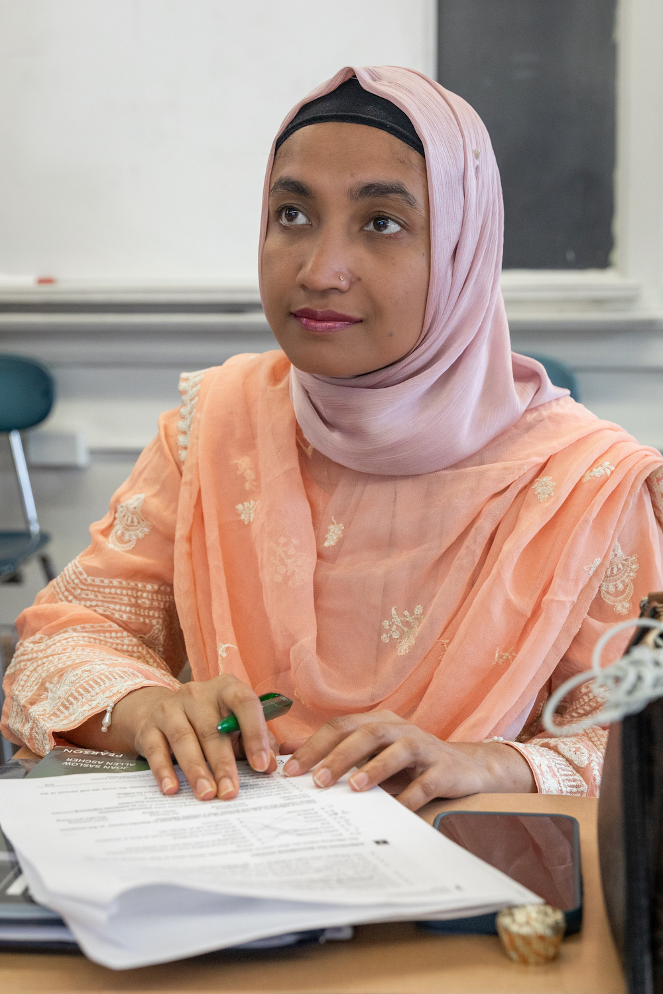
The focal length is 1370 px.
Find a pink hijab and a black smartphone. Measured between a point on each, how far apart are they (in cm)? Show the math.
Pink hijab: at (454, 322), depth ≈ 106.9 cm
Black smartphone: at (520, 859), depth ≈ 71.8 cm
Gap across the image ≈ 32.6 cm
Depth gap = 106.9 - 71.8 = 35.1 cm
Distance = √(gap across the image² + depth gap²) = √(32.6² + 35.1²) = 47.9 cm
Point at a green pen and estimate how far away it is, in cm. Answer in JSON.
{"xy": [268, 710], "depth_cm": 86.3}
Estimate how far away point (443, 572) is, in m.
1.068
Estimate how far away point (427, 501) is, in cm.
108.2
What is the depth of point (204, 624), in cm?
110.2
